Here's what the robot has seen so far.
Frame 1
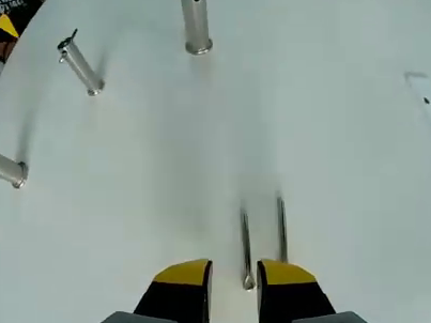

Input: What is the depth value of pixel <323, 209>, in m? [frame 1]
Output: 0.147 meters from the camera.
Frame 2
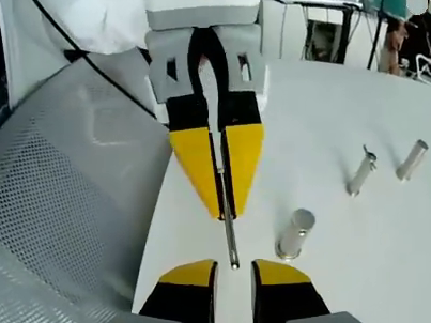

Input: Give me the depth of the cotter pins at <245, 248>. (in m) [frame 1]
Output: It's 0.141 meters away.
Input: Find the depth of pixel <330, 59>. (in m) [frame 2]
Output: It's 2.271 meters away.
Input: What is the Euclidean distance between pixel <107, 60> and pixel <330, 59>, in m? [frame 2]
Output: It's about 2.745 meters.
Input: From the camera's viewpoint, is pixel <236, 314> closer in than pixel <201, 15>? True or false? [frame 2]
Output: False
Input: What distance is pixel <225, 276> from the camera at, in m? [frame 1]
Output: That's 0.135 meters.
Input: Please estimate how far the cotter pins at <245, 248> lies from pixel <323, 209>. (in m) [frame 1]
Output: Somewhere around 0.062 meters.
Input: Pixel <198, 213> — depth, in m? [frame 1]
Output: Somewhere near 0.150 meters.
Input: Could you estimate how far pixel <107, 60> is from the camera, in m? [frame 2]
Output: The depth is 0.254 meters.
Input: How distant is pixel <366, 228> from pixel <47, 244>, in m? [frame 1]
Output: It comes to 0.258 meters.
